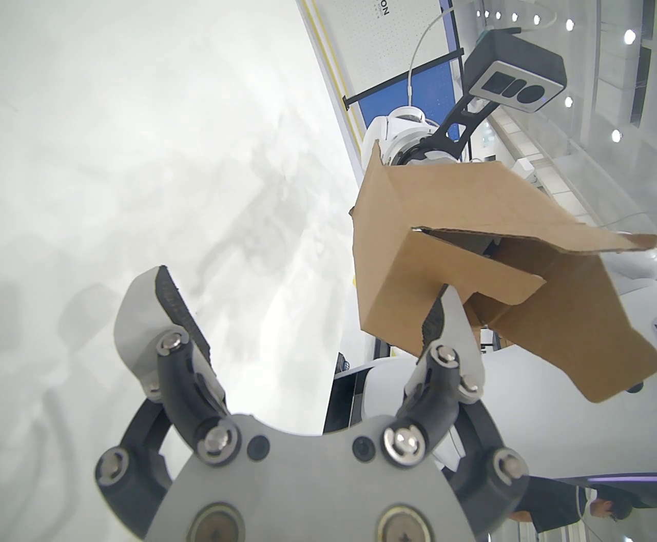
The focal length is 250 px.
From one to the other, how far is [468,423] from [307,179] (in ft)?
1.321

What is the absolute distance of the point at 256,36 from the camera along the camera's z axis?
1.048 feet

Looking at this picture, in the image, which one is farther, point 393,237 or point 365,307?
point 365,307

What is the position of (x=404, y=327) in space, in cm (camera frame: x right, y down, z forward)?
(5.4, 3.1, 14.8)

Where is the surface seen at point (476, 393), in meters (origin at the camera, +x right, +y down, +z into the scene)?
(0.052, 0.038, 0.076)

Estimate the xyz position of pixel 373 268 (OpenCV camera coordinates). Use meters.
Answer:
(0.036, -0.004, 0.152)

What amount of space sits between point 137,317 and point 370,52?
3.158m

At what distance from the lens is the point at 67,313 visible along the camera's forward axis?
5.04 inches

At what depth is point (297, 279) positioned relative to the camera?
0.355 meters

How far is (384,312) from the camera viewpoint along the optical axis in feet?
0.480

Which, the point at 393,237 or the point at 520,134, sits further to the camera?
the point at 520,134

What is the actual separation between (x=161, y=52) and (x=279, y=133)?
0.575 ft

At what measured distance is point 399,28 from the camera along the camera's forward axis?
2075mm

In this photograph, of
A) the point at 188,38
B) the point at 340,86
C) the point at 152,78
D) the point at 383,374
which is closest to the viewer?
the point at 152,78

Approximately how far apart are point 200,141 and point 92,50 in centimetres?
9.5

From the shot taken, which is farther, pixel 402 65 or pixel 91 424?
pixel 402 65

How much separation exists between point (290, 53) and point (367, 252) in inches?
17.46

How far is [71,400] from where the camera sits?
0.123 metres

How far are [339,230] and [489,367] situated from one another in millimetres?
392

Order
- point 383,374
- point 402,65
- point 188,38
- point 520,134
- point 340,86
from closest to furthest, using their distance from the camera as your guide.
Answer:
point 188,38, point 383,374, point 402,65, point 340,86, point 520,134

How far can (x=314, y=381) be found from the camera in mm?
369

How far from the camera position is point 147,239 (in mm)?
174

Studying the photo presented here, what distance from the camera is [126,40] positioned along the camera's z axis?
167 mm
